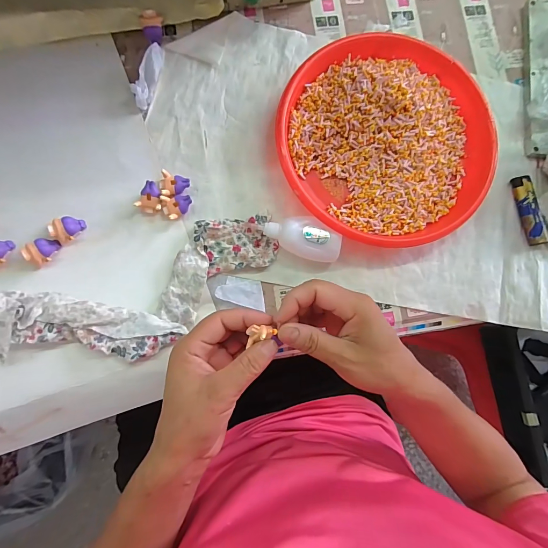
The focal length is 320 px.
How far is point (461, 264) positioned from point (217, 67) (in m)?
0.355

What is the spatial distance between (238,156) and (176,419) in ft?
0.878

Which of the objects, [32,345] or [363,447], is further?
[363,447]

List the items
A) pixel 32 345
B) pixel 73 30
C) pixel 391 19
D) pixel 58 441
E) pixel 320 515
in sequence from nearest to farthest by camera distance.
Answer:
pixel 320 515 < pixel 32 345 < pixel 73 30 < pixel 391 19 < pixel 58 441

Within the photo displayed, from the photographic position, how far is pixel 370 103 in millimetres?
335

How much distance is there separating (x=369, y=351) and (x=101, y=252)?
0.277m

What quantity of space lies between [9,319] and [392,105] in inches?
17.02

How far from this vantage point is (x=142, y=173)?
34.0 centimetres

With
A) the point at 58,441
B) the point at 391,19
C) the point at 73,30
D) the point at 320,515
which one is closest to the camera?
the point at 320,515

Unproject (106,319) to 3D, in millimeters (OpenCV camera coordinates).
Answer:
(-162, 44, 311)

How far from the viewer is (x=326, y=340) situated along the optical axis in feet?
0.854

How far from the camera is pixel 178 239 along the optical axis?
0.337 meters

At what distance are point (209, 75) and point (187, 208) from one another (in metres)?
0.160

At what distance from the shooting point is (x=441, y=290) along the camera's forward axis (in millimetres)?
358

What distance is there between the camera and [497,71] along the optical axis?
39.4cm

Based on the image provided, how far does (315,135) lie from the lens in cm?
34.7

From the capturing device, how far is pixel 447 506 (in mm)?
274

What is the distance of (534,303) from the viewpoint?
1.178 feet

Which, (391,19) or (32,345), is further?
(391,19)

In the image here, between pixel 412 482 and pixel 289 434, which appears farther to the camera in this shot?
pixel 289 434

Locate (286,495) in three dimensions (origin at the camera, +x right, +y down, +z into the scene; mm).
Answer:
(10, 187, 277)

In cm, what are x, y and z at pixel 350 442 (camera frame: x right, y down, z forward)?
(8.3, 18.5, 35.7)

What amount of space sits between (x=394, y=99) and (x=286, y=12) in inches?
7.06
